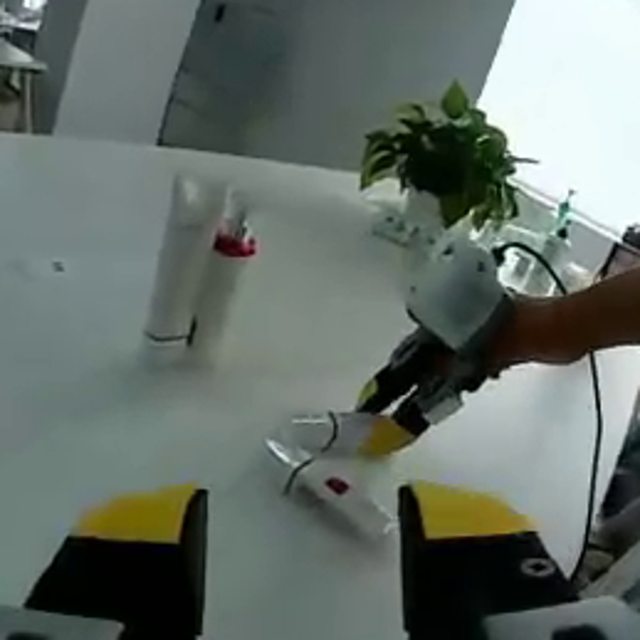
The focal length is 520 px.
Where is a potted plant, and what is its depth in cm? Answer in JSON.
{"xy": [446, 154], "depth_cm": 108.2}
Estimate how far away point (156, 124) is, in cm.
305.4
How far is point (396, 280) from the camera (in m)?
0.912
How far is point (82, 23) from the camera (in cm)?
237.9
